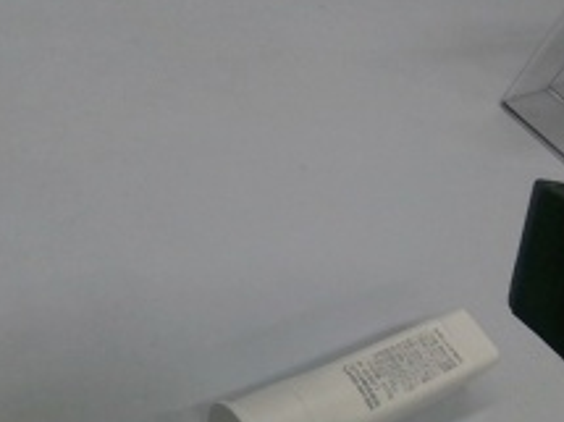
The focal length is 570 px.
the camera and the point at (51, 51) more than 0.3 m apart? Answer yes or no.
No.

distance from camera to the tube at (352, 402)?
Relative to the camera, the tube at (352, 402) sits at a depth of 0.157 m.

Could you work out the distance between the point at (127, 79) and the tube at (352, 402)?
The actual distance between the point at (127, 79) and the tube at (352, 402) is close to 0.170 m.

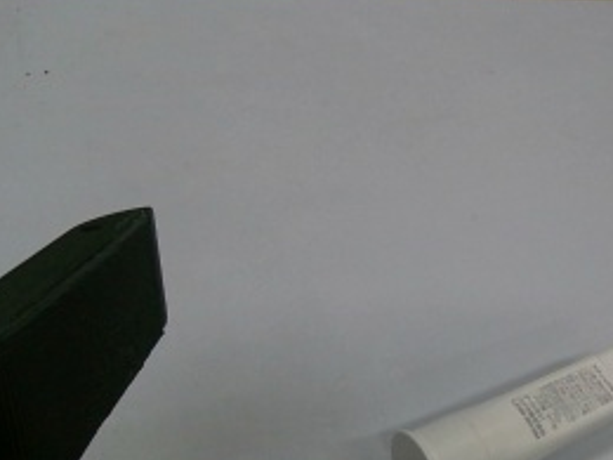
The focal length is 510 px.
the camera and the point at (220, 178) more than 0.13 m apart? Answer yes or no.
Yes.

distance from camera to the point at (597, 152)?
Relative to the camera, the point at (597, 152) sits at a depth of 0.281 m.

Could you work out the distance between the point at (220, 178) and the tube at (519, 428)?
The actual distance between the point at (220, 178) and the tube at (519, 428) is close to 0.159 m.

